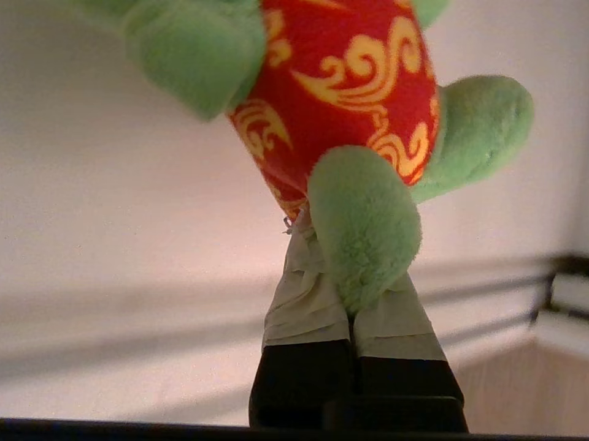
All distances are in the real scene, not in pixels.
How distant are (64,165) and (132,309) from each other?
7.5 cm

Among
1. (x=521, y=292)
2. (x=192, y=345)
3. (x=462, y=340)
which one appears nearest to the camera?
(x=192, y=345)

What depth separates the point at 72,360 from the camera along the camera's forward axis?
7.32 inches

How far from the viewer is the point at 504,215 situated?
1.355 feet

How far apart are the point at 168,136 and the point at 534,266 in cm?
44.0

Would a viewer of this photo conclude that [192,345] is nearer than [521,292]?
Yes

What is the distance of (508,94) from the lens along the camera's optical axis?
5.63 inches

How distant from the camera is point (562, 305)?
17.71 inches

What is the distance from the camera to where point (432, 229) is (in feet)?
1.108

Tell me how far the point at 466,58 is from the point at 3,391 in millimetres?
396

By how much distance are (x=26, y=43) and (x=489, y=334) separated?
44.0 centimetres

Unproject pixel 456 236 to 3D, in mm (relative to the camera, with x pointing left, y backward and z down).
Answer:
(-149, -364, 14)

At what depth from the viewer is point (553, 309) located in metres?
0.460

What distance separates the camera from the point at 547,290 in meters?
0.471

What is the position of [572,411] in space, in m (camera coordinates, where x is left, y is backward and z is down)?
(-0.562, -0.789, 0.387)

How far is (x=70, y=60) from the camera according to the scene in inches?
6.85

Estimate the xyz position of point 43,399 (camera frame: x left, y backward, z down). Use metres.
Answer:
(0.114, -0.181, 0.081)

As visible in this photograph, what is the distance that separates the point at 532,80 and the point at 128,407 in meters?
0.466

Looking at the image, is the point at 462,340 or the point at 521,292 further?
the point at 521,292

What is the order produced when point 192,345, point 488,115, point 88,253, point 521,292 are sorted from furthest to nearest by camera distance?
point 521,292
point 192,345
point 88,253
point 488,115

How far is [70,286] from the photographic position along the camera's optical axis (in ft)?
0.595

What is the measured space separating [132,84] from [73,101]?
1.08 inches
